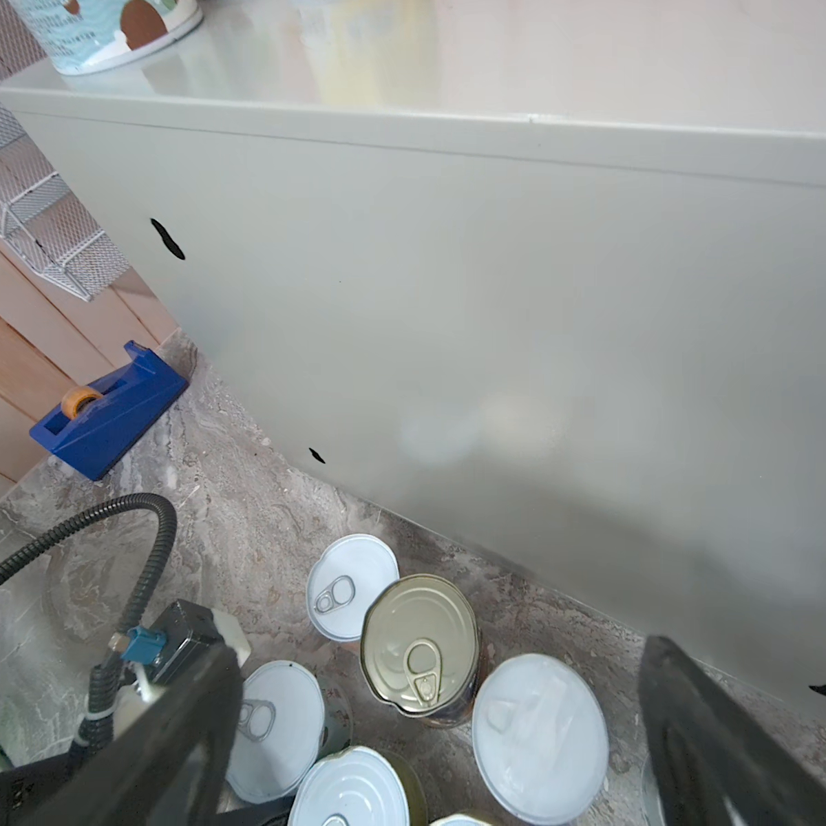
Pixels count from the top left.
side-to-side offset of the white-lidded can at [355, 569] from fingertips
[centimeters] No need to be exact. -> left 6
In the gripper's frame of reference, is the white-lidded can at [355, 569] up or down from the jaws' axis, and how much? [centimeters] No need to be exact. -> down 18
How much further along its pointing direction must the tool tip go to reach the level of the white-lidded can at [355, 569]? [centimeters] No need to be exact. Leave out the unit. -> 21
